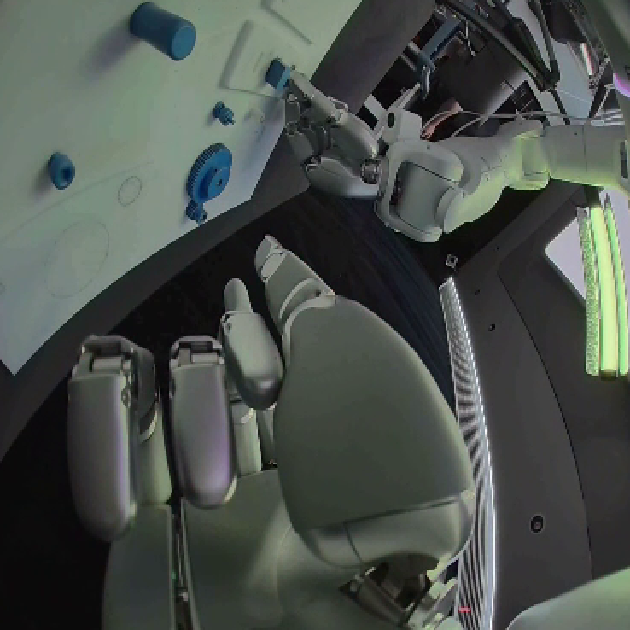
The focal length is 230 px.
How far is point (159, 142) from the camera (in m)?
0.14
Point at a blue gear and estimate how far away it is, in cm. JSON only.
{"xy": [209, 175], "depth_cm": 20.9}
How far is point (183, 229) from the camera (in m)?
0.26
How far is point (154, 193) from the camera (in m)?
0.17
